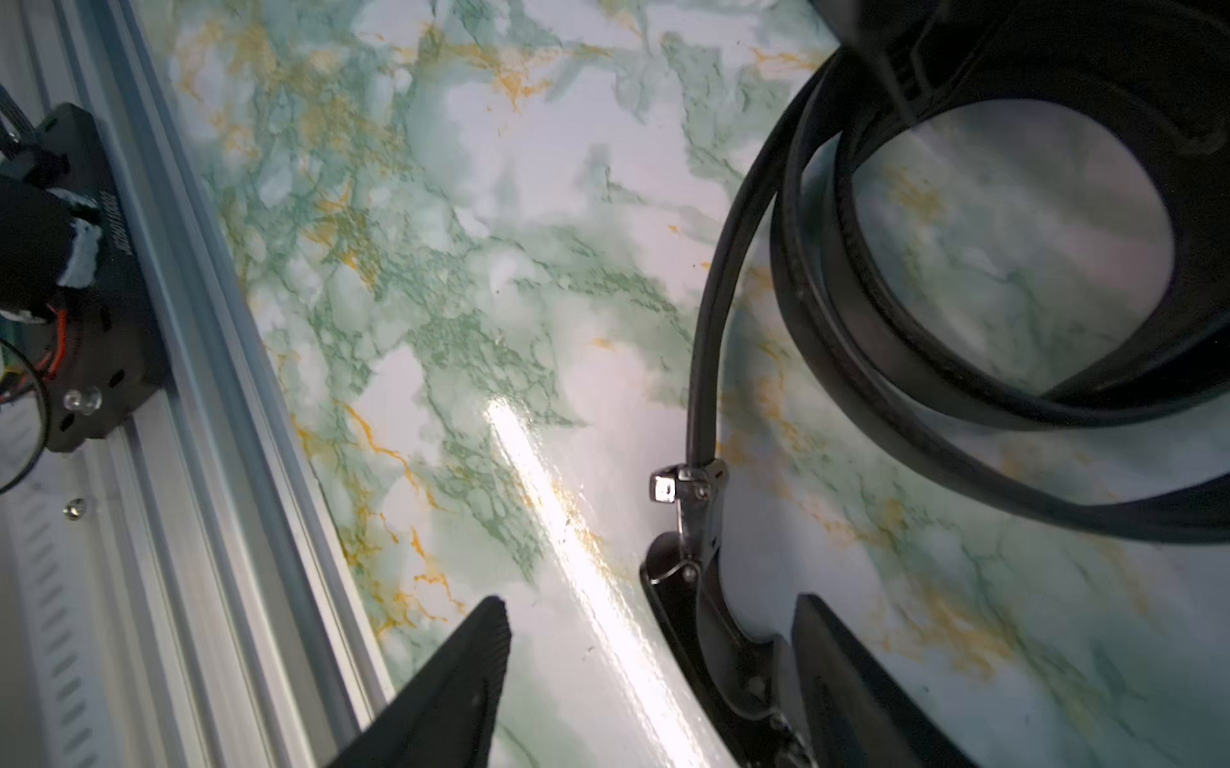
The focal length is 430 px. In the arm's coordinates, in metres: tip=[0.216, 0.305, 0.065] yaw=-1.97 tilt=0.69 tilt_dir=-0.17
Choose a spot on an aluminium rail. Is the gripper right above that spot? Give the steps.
Aluminium rail: at (220, 399)
Where the gripper would land: (656, 594)
Gap right in the picture ~ -0.213 m
Gap up in the picture ~ 0.061 m
Picture right, in the arm's axes = (cos(yaw), sin(yaw)) = (cos(-1.97), sin(-1.97)) = (-0.389, -0.921)
Picture up, in the arm's axes = (-sin(yaw), cos(yaw)) = (0.921, -0.389)
Move = gap right * picture right + gap up * picture up = -0.213 * (-0.389, -0.921) + 0.061 * (0.921, -0.389) = (0.139, 0.172) m
New position = tip + move = (0.216, 0.305) + (0.139, 0.172) = (0.355, 0.477) m
Length of the move = sqrt(0.139**2 + 0.172**2) = 0.221 m
Lined up (within 0.02 m)? 0.221 >= 0.02, so no
